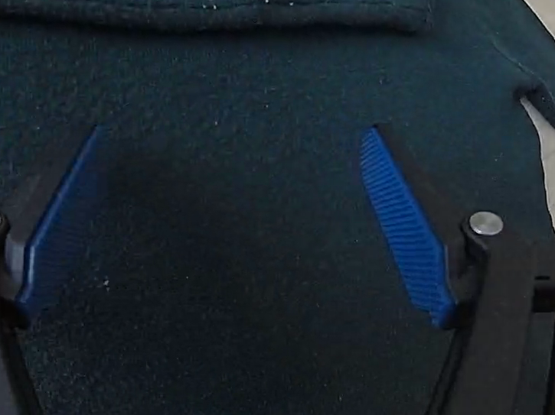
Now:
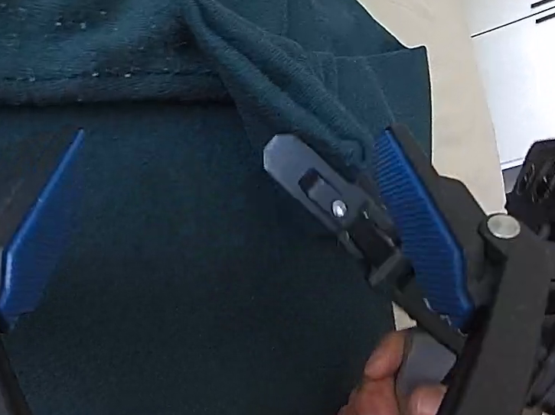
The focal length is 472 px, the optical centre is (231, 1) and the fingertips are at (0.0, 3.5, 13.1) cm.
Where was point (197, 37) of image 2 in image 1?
out of view
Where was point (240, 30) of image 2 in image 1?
out of view
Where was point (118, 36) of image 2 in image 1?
out of view
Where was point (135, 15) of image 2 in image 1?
out of view
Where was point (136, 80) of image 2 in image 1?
[302, 7]
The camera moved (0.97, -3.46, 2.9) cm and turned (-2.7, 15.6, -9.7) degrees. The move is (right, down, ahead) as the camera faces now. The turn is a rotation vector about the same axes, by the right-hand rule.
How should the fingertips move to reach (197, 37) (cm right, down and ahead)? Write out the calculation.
Match in image 1: out of view, so can't triangulate
Depth: about 19.4 cm
Right of the camera = (x - centre x) * depth / focal length = (197 - 231) * 19.4 / 472 = -1.4 cm
Down from the camera = (y - centre y) * depth / focal length = (37 - 1) * 19.4 / 472 = 1.5 cm
Offset = (right, down, depth) - fingertips = (-1.4, 1.5, 19.4) - (0.0, 3.5, 13.1) = (-1.4, -2.0, 6.3) cm
Would the fingertips close on that exact spot? no
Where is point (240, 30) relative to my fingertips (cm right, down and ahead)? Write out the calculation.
Match in image 1: out of view, so can't triangulate
Depth: about 19.7 cm
Right of the camera = (x - centre x) * depth / focal length = (240 - 231) * 19.7 / 472 = 0.4 cm
Down from the camera = (y - centre y) * depth / focal length = (30 - 1) * 19.7 / 472 = 1.2 cm
Offset = (right, down, depth) - fingertips = (0.4, 1.2, 19.7) - (0.0, 3.5, 13.1) = (0.4, -2.3, 6.6) cm
Would the fingertips close on that exact spot? no
